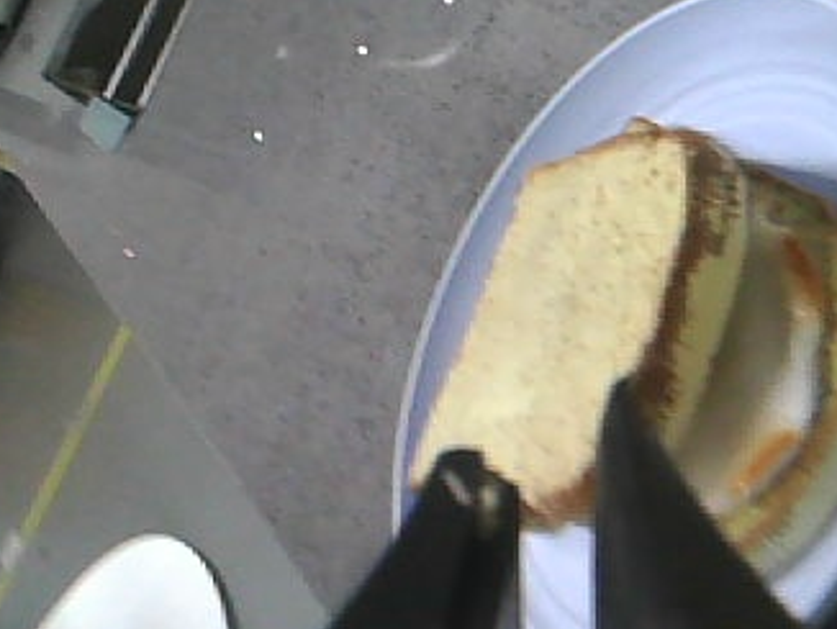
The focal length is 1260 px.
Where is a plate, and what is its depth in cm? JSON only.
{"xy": [776, 70], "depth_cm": 37.5}
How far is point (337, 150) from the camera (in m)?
0.665
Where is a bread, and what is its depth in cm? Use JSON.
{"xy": [612, 283], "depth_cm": 30.5}
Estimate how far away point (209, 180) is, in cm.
81.8
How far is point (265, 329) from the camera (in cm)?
64.6
